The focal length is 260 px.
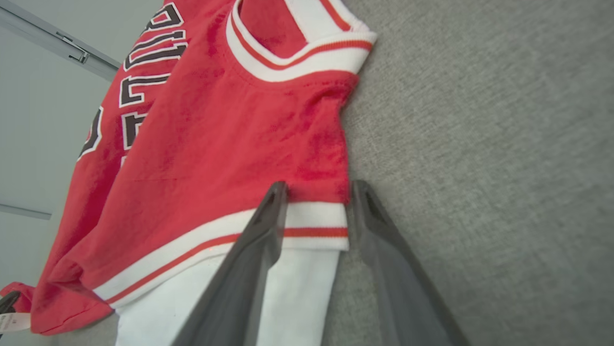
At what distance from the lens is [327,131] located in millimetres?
101

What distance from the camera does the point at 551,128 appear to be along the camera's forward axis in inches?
2.65

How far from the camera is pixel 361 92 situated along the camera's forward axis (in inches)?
4.10

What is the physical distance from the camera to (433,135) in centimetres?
8.5

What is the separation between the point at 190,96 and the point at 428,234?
0.143 m

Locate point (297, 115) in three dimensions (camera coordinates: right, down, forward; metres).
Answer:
(-0.004, -0.024, 0.109)

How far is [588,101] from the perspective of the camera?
0.208ft

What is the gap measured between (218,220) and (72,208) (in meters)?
0.150

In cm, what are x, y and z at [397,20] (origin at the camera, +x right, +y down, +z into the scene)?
(3.6, -6.0, 10.1)

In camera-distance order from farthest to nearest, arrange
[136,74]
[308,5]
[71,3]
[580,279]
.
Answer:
[71,3], [136,74], [308,5], [580,279]

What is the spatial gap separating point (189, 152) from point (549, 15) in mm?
162

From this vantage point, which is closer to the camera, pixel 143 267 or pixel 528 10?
pixel 528 10

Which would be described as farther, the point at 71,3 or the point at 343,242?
the point at 71,3

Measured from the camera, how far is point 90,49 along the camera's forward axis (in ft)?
1.910

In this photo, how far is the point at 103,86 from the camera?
66.4 cm

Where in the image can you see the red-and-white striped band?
(311, 231)

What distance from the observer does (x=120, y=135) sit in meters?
0.194

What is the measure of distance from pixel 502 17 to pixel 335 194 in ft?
0.261
